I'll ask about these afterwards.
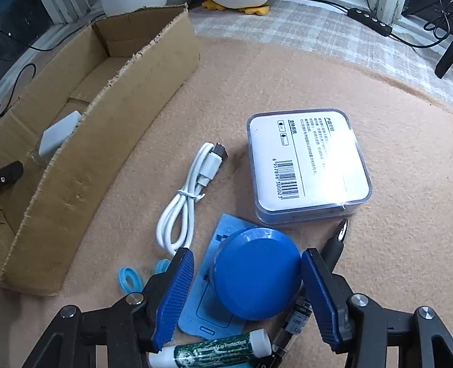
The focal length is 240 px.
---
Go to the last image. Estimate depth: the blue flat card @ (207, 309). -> approximately 12.5 cm
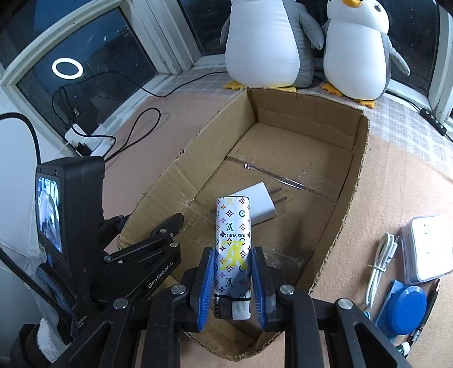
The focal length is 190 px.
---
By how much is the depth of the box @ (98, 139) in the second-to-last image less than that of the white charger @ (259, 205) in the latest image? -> 4.6 cm
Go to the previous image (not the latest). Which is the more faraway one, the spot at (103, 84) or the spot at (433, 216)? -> the spot at (103, 84)
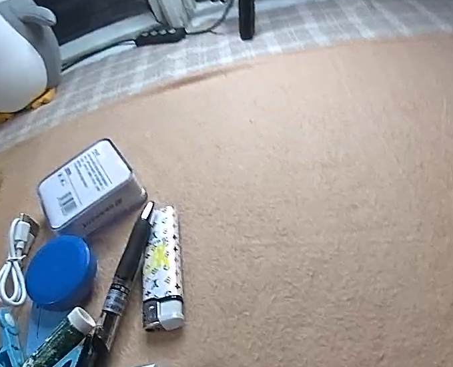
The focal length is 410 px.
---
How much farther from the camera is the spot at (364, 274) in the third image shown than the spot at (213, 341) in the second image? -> 9.8 cm
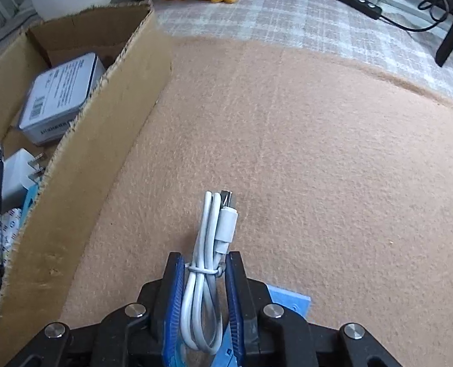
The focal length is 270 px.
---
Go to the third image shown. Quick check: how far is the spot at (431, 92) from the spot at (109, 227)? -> approximately 26.6 cm
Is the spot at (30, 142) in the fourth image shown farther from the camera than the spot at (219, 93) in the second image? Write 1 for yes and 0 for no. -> 0
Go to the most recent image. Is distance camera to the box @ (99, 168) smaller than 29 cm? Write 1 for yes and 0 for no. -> 1
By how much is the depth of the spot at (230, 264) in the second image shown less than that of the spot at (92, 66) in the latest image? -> 6.8 cm
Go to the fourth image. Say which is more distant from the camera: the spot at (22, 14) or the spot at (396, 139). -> the spot at (22, 14)
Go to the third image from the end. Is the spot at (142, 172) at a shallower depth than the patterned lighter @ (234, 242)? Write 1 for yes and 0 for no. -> 0
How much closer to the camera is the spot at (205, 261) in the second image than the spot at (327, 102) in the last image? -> 8.6 cm
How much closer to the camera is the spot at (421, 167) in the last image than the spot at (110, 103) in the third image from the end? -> 31.3 cm
